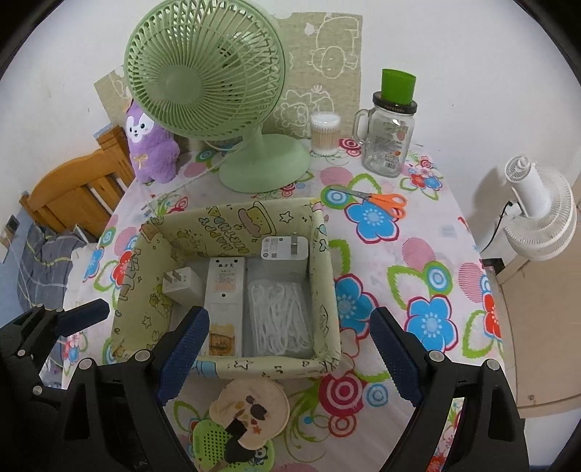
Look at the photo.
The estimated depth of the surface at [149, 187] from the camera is 42.1 cm.
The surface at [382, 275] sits 26.1 cm from the camera.
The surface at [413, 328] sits 21.9 cm from the camera.
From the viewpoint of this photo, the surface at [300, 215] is 22.1 cm away.
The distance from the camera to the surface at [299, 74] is 33.1 cm.
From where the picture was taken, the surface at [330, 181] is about 36.0 cm away.
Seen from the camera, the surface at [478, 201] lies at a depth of 54.8 cm.
